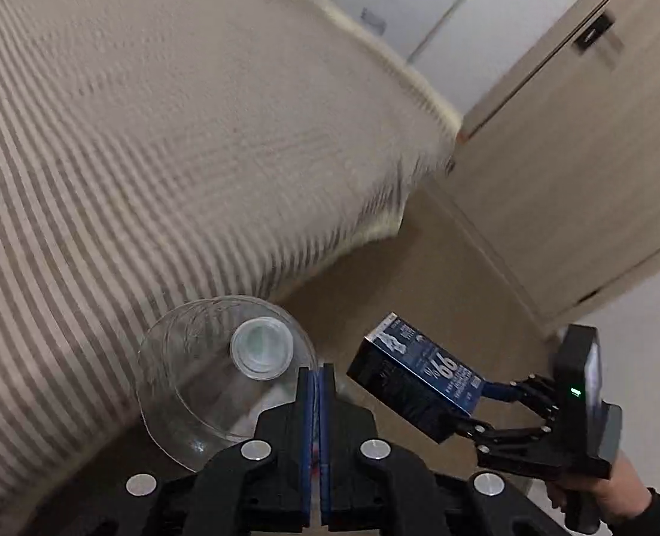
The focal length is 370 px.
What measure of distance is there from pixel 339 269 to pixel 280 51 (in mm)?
584

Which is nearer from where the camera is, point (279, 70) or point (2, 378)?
point (2, 378)

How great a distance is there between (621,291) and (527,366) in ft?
1.89

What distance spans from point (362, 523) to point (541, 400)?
0.25 metres

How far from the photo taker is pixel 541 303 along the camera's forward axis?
4.901 feet

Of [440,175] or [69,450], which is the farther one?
[440,175]

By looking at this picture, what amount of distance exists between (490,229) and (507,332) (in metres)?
0.44

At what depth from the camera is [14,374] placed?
6.27 inches

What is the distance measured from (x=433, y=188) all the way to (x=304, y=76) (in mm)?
1072

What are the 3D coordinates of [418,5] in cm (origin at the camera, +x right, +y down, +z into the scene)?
(35.2, -101.4, 113.8)

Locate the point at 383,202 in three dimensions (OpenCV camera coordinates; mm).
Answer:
(75, -92, 514)

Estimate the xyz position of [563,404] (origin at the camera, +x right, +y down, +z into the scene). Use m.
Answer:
(0.181, 0.101, 0.230)

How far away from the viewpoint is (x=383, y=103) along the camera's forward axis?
0.63m

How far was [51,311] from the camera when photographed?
19.2cm

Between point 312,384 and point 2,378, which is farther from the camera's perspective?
point 2,378

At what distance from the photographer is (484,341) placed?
117.0cm

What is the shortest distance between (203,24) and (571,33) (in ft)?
3.96

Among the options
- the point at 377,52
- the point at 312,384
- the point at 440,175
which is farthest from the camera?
the point at 440,175

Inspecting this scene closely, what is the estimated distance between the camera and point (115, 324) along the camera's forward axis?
22.3 centimetres

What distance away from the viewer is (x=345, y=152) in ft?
1.53

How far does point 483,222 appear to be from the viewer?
1464mm

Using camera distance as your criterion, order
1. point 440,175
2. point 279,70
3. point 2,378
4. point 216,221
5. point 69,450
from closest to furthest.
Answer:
1. point 2,378
2. point 69,450
3. point 216,221
4. point 279,70
5. point 440,175

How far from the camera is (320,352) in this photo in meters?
0.82
